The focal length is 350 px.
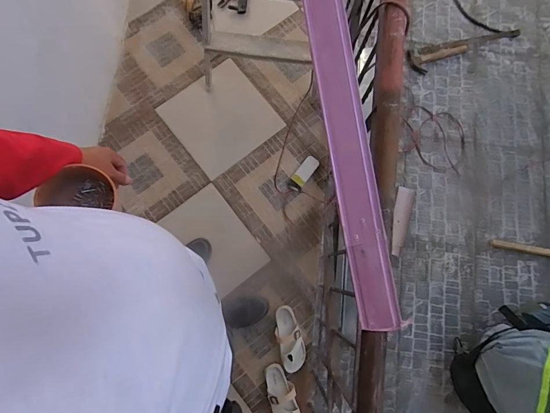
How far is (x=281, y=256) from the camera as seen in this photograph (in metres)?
1.45

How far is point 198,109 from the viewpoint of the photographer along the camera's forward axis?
1.61 metres

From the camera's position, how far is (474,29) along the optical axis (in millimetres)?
1695

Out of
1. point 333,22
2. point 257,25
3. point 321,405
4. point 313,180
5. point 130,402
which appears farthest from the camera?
point 257,25

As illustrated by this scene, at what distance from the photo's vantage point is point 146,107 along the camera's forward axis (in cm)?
157.6

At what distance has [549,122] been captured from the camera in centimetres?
161.0

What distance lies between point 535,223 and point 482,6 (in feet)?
3.60

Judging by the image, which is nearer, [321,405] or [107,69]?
[321,405]

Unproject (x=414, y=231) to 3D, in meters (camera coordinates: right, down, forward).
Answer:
(0.591, 0.107, 1.484)

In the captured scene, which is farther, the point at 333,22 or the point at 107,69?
the point at 107,69

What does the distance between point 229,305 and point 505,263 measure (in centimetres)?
116.3

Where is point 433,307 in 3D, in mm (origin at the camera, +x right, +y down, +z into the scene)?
(626, 400, 1384)

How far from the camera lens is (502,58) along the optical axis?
1654 mm

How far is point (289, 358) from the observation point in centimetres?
135.5

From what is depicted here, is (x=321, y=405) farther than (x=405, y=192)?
No

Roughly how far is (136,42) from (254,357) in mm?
1535

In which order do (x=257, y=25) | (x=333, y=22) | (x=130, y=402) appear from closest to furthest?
1. (x=130, y=402)
2. (x=333, y=22)
3. (x=257, y=25)

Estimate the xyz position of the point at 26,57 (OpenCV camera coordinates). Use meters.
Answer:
(-0.723, -0.436, 1.022)

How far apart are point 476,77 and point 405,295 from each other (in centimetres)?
106.1

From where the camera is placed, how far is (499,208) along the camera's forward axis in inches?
59.54

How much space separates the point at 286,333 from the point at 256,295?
0.631 feet

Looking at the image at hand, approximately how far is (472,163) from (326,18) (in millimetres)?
1200

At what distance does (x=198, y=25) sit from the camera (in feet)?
5.23
